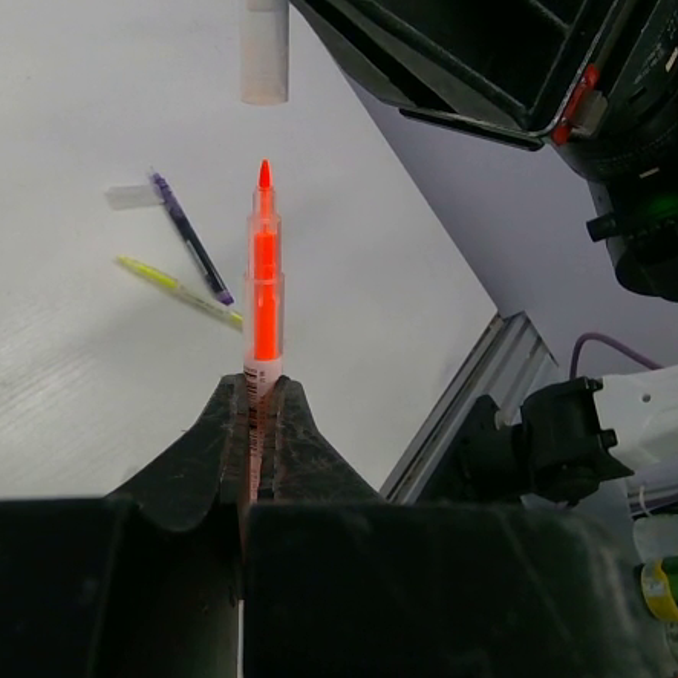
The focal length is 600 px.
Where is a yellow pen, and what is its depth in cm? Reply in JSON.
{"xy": [167, 283], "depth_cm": 42.6}
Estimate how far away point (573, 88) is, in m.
0.15
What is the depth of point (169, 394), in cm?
39.5
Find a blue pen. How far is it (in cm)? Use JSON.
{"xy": [170, 204], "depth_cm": 45.7}
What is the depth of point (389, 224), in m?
0.67
